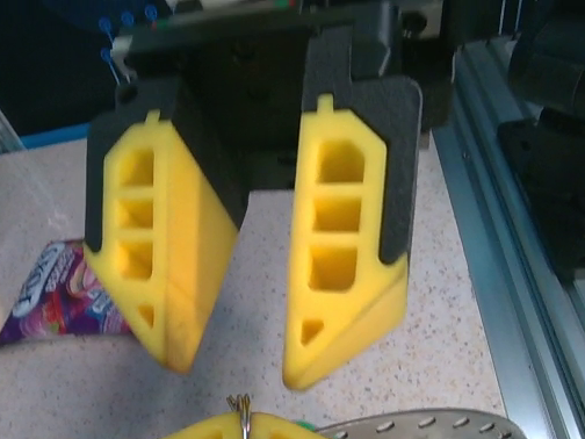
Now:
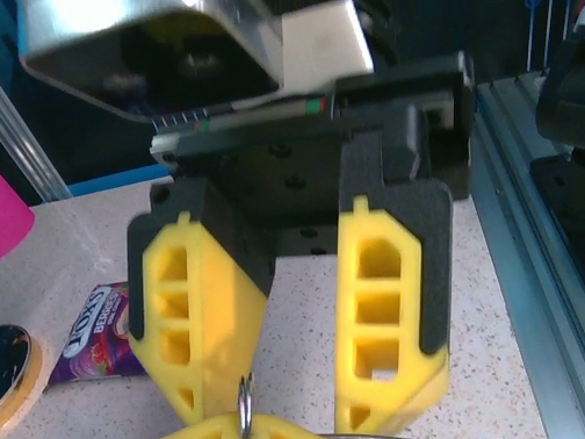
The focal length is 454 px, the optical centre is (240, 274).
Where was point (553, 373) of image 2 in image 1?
[509, 334]
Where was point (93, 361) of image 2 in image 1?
[44, 320]
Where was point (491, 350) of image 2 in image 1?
[452, 311]
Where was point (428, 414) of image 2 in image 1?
[388, 373]
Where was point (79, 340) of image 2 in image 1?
[29, 299]
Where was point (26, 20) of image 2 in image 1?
moved
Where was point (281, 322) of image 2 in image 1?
[243, 282]
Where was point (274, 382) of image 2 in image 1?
[234, 342]
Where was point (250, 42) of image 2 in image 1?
moved
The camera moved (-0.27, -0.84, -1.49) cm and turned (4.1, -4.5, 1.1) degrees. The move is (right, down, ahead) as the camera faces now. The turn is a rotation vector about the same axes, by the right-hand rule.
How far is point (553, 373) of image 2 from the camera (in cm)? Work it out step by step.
In image 1: (509, 334)
Lens distortion: small
With the camera's turn undone = (509, 334) rotated by (-4.1, 4.5, -1.1) degrees = (565, 366)
Parallax in x = 565 - 553 = 12 px
Pixels from centre = 565 - 240 = 325 px
Depth = (focal length × move right - pixels from centre × move ahead) / parallax = (454 × (-0.27) - 325 × (-1.49)) / 12 = (-122.58 - (-484.25)) / 12 = 361.67 / 12 = 30.1 cm
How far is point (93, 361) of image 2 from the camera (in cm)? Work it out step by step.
In image 1: (44, 320)
Lens distortion: small
With the camera's turn undone = (44, 320) rotated by (-4.1, 4.5, -1.1) degrees = (84, 355)
Parallax in x = 84 - 93 = -9 px, too small to triangulate
Depth ≈ 42.1 cm
